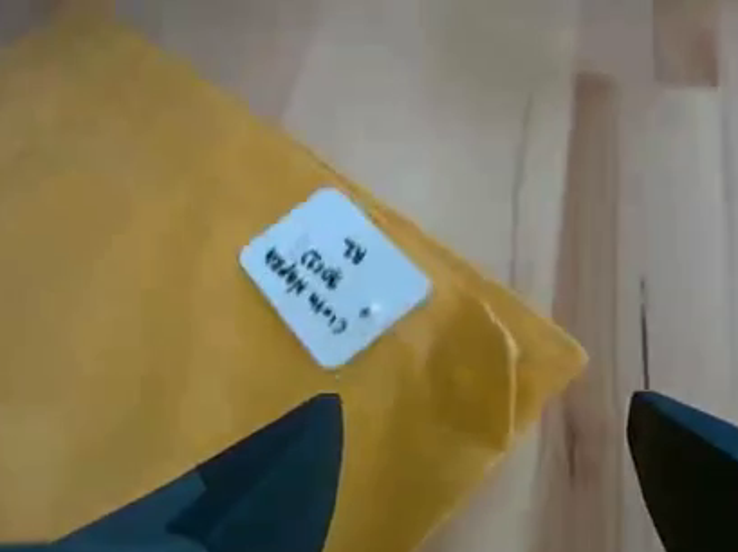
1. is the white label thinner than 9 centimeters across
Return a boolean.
true
